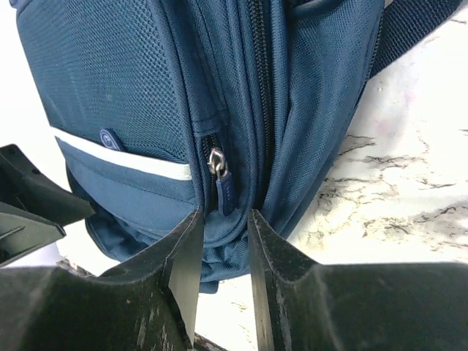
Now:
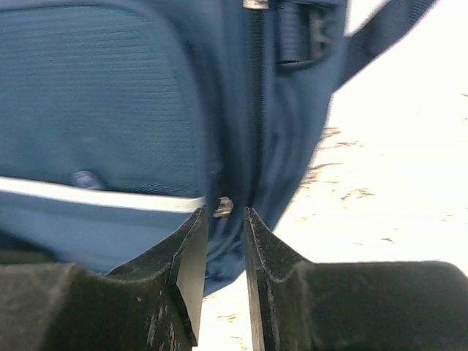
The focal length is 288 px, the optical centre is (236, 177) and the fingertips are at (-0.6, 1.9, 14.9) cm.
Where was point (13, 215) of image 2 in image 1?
[74, 165]
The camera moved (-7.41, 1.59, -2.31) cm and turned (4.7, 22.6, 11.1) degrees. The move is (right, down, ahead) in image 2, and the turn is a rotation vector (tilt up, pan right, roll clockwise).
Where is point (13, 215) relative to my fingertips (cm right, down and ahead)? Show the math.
Same point in image 1: (74, 165)
Lens distortion: small
Corrected for the turn = (74, 165) rotated by (-4.7, -22.6, -11.1) degrees = (-129, 248)
Parallax in x = -129 - 13 = -142 px
Pixels from centre = -129 - 236 = -365 px
Depth = (focal length * move right - pixels from centre * move ahead) / parallax = (288 * (-7.41) - (-365) * (-2.31)) / (-142) = (-2134.08 - 843.15) / (-142) = -2977.23 / (-142) = 21.0 cm
Right of the camera ≈ -16.6 cm
Down from the camera ≈ 2.8 cm
Offset = (right, down, depth) - fingertips = (-16.6, 2.8, 21.0) - (-0.6, 1.9, 14.9) = (-16.0, 0.9, 6.1) cm
Between the fingers? no
